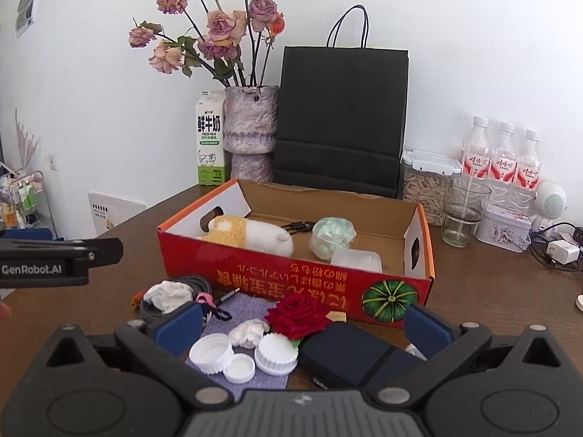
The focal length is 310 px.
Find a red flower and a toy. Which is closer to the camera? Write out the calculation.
Red flower: pixel (297, 317), depth ~ 27.9 cm
Toy: pixel (240, 232), depth ~ 40.8 cm
Depths: 27.9 < 40.8
Answer: red flower
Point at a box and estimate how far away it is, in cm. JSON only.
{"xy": [392, 228], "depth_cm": 51.4}
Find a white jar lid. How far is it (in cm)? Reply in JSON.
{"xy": [240, 371], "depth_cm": 25.1}
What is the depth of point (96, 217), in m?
1.173
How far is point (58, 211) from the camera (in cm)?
134.2
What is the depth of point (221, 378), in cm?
25.0
